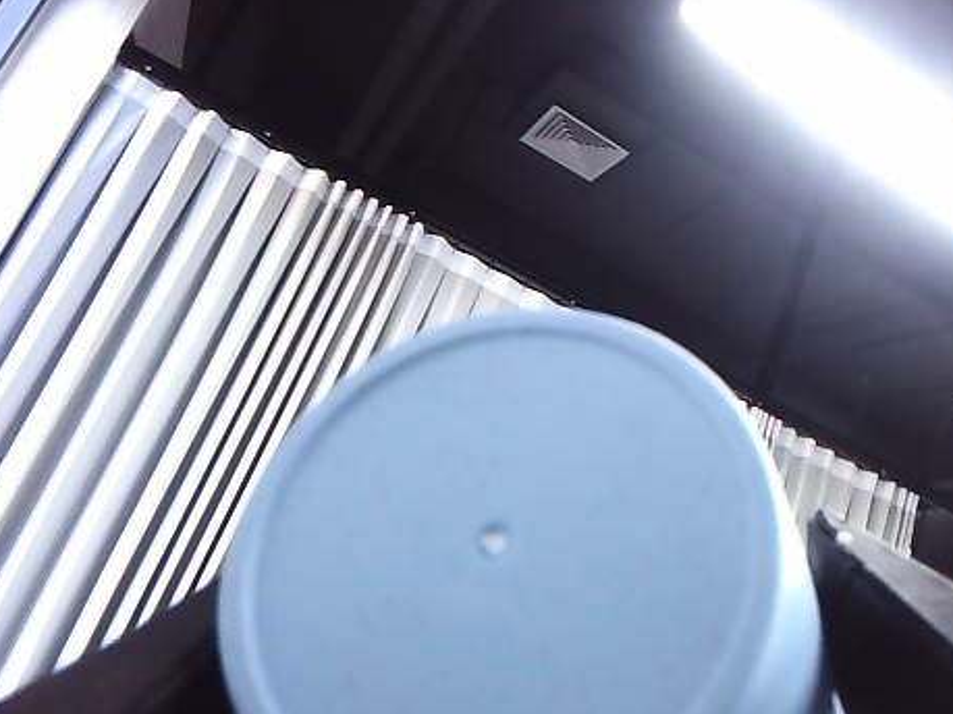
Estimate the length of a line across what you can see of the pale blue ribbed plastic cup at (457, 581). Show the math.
Real size ≈ 5.8 cm
Edges: (221, 581), (812, 581)
Apparent size = 812 − 221 = 591 px
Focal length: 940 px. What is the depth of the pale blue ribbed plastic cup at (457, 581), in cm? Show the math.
Distance = focal length × real size ÷ apparent size = 940 × 5.8 ÷ 591 = 9.2 cm
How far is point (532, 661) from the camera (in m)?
0.08
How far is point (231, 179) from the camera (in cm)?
283.9
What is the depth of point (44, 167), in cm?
253.3
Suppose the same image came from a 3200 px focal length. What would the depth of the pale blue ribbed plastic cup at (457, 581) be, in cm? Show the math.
Distance = focal length × real size ÷ apparent size = 3200 × 5.8 ÷ 591 = 31.4 cm
